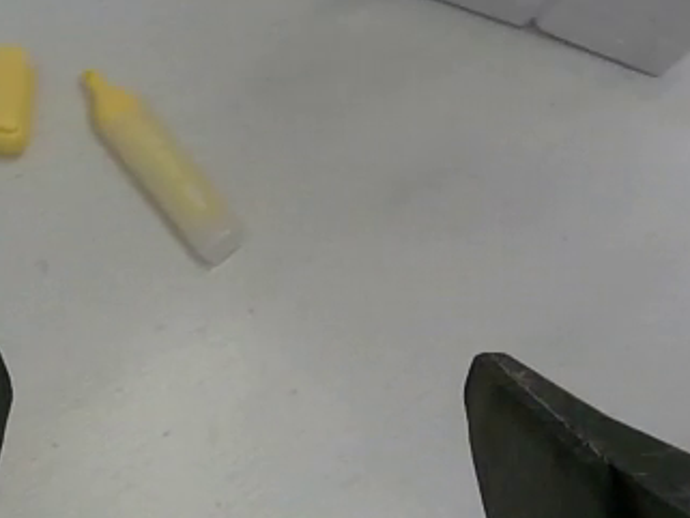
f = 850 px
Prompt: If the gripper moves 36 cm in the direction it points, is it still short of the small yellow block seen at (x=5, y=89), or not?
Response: No.

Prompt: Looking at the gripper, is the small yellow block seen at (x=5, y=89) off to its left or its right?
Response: My answer: left.

